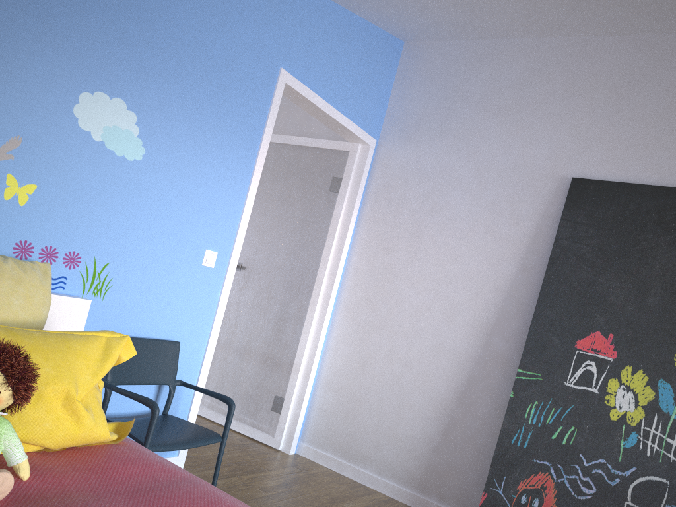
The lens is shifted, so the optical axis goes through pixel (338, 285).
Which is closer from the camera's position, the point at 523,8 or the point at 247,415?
the point at 523,8

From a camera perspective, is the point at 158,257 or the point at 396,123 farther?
the point at 396,123

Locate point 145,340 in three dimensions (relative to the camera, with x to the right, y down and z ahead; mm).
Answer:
(-850, 241, 2583)

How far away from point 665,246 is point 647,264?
0.12 metres

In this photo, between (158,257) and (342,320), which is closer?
(158,257)

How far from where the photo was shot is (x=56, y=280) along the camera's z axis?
7.35 feet

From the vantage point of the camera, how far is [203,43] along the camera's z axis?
258cm

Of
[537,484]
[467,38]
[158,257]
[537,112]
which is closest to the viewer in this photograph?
[158,257]

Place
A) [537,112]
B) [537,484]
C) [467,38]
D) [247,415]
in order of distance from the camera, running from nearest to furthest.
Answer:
1. [537,484]
2. [537,112]
3. [467,38]
4. [247,415]

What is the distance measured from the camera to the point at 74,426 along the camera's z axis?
62.0 inches

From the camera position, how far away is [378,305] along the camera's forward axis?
12.1 ft

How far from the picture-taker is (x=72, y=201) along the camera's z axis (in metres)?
2.23

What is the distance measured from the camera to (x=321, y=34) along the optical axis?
10.5 feet

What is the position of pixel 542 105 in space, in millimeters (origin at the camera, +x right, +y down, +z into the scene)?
(1168, -1031, 3341)

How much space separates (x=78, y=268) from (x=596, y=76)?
282 centimetres

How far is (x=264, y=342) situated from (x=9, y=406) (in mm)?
2631

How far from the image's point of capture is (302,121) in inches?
168

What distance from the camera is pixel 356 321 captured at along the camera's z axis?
3.77 m

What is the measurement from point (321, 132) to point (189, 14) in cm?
175

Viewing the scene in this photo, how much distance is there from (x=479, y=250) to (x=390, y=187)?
0.76 m

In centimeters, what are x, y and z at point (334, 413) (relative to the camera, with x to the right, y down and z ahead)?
(-2, 82, 375)

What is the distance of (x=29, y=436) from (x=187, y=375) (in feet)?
4.73

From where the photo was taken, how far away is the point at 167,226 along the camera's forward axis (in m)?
2.62
